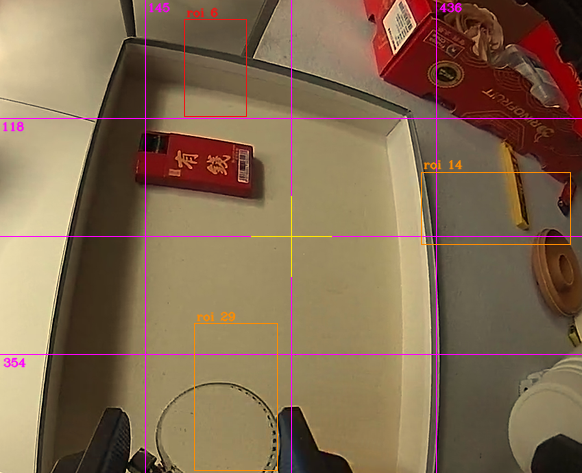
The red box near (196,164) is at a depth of 237 millimeters.
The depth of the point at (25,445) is 539 millimeters.
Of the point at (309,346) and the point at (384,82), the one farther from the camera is the point at (384,82).
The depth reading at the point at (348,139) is 308 millimeters.
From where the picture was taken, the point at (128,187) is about 226 millimeters away.
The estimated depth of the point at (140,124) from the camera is 246 millimeters.
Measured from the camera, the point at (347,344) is 244 millimeters away.
